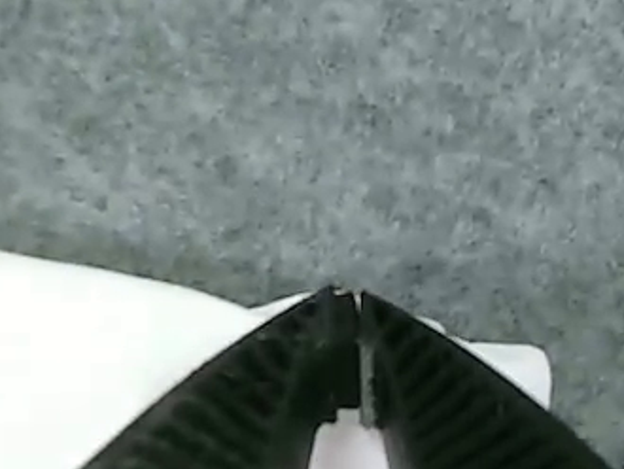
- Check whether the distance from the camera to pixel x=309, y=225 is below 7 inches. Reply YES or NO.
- YES
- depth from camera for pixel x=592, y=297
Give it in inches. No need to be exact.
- approximately 5 inches
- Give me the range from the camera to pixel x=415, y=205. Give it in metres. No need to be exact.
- approximately 0.13 metres
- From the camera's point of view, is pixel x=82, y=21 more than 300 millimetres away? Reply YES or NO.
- NO
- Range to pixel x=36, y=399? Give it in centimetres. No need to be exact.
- approximately 13 centimetres
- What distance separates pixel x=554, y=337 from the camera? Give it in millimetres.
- approximately 137 millimetres
